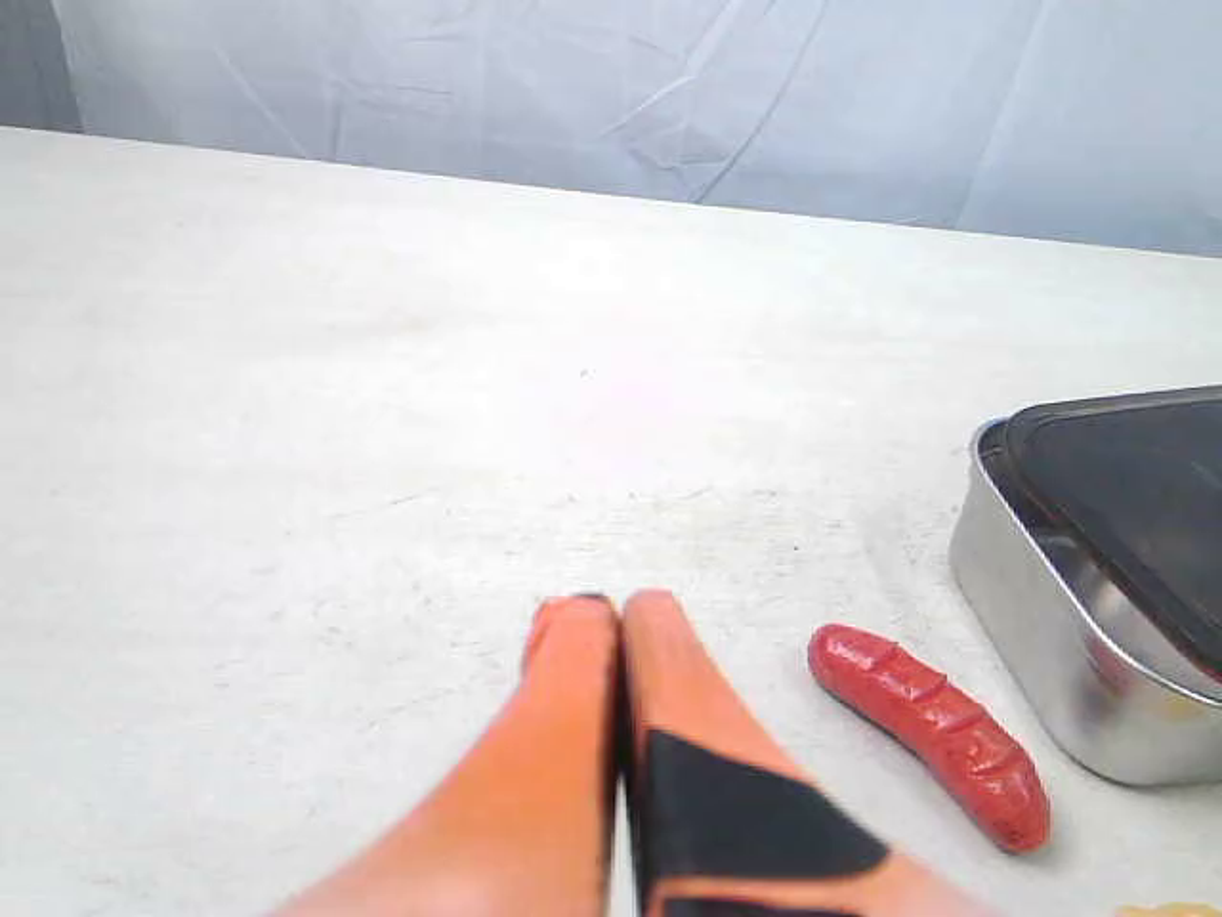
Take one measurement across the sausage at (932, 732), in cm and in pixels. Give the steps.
Actual size ≈ 2.7 cm
Edges: (914, 753), (967, 695)
Size in the image = √((967 − 914)² + (753 − 695)²) = 79 px
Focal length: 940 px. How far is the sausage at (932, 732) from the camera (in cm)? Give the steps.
Distance from the camera = focal length × actual size ÷ size in the image = 940 × 2.7 ÷ 79 = 32.1 cm
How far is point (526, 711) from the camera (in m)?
0.087
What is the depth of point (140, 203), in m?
0.568
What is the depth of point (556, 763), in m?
0.078
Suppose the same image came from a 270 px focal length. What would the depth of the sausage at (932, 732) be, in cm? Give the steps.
Distance from the camera = focal length × actual size ÷ size in the image = 270 × 2.7 ÷ 79 = 9.2 cm
